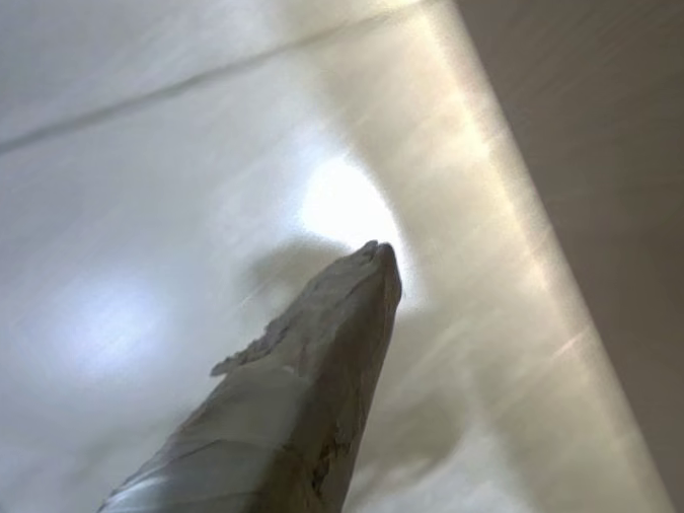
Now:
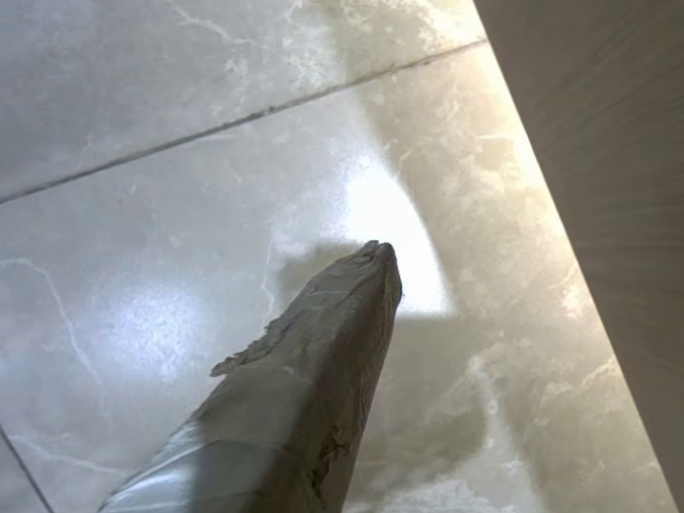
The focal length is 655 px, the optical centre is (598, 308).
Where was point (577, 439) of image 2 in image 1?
[554, 412]
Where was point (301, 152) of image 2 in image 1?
[249, 118]
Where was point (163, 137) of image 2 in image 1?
[96, 103]
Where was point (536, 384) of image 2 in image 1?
[510, 357]
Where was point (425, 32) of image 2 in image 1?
out of view
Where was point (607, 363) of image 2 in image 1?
[583, 332]
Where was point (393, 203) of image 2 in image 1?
[351, 170]
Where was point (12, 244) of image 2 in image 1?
out of view
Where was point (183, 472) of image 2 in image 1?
on the gripper
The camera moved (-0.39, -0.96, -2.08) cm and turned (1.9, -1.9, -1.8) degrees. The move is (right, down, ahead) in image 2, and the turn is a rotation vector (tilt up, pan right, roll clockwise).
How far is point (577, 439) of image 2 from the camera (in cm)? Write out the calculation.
Match in image 1: (554, 412)
Lens distortion: small
Without the rotation = (554, 412) rotated by (-1.9, 1.9, 1.8) degrees = (572, 433)
Shift in y = 433 − 439 = -6 px, too small to triangulate
Depth ≈ 63.0 cm
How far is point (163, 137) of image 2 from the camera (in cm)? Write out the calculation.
Match in image 1: (96, 103)
Lens distortion: too large to triangulate
Depth ≈ 50.4 cm
